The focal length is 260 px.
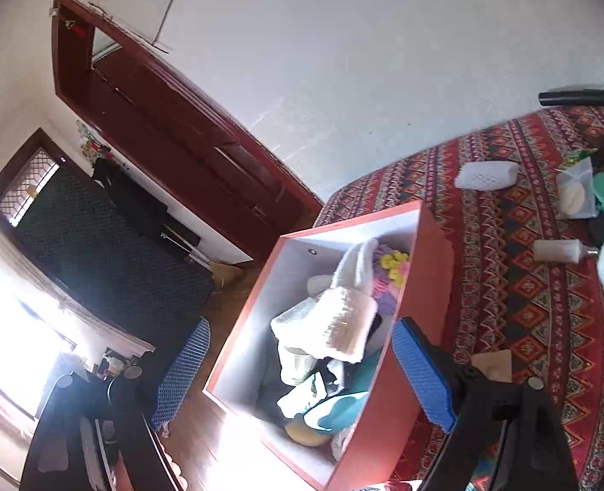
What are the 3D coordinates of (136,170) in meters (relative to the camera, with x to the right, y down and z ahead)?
(-1.046, -0.479, 1.382)

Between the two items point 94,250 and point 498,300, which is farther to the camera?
point 94,250

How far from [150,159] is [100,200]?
0.887 m

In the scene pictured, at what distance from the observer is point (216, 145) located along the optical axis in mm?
1640

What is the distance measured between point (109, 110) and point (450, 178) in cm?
183.1

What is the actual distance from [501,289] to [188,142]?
176.1cm

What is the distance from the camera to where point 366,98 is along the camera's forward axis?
1.930 ft

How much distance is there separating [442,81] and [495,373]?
58.7 cm

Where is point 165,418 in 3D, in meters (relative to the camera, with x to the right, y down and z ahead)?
(-0.045, 0.058, 0.064)

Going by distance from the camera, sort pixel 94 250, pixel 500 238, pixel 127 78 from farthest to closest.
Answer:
pixel 94 250, pixel 127 78, pixel 500 238

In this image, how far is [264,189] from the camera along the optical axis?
6.060 feet

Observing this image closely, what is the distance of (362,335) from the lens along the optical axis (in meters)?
0.260

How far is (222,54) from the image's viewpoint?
23.72 inches

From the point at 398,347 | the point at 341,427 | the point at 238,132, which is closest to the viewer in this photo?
the point at 398,347

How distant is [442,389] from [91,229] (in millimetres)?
2418

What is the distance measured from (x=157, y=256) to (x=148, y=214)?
48.1 cm

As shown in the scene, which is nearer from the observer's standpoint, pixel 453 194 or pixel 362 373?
pixel 362 373

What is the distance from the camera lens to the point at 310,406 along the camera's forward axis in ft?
0.921

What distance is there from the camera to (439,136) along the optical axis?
58.1cm

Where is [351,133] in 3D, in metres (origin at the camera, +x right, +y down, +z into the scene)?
(0.145, -0.322, 0.702)

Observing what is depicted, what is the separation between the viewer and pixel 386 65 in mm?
488

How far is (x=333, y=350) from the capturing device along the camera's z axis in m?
0.260

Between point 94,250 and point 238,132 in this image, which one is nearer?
point 238,132
